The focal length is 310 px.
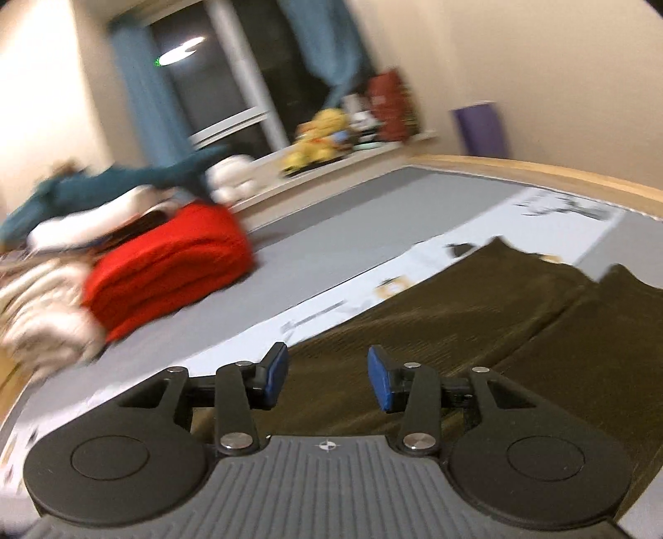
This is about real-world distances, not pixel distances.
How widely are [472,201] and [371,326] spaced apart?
559 mm

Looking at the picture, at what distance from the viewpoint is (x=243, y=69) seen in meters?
1.799

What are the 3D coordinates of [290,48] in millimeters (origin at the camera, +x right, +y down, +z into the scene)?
(-271, -1645, 1786)

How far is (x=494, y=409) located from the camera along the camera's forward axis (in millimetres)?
63

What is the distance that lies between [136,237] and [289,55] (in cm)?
177.6

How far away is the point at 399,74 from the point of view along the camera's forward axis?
1.180 m

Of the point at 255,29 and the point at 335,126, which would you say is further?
the point at 255,29

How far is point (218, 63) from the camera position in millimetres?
1752

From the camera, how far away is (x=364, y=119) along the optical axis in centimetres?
144.3

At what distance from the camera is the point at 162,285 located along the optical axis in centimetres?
82.4

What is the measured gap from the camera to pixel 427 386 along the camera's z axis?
81 mm

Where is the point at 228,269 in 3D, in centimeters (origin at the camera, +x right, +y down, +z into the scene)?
(-28.8, -2.1, 86.4)

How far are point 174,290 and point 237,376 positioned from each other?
88.0 cm

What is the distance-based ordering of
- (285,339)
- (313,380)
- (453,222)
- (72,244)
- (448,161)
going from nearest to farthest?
(313,380), (285,339), (453,222), (72,244), (448,161)

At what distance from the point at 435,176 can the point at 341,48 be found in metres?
1.168

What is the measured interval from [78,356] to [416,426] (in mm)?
1191

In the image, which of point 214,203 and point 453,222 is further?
point 214,203

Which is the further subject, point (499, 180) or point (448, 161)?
point (448, 161)

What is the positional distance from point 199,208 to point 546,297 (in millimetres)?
1005

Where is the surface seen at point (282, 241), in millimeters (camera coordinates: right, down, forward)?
(-161, -125, 1091)

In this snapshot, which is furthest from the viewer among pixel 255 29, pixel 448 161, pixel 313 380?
pixel 255 29

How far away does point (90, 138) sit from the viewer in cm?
101.9

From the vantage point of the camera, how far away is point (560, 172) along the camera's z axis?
0.601 m
